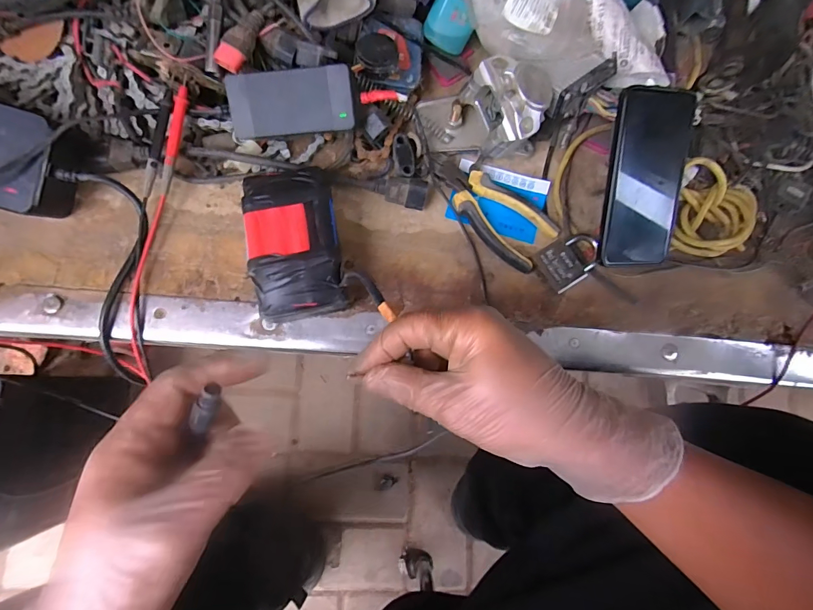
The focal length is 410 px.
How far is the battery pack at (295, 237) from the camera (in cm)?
36.9
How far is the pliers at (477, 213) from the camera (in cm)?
41.8
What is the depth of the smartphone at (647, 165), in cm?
40.0
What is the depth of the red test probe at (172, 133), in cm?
38.5
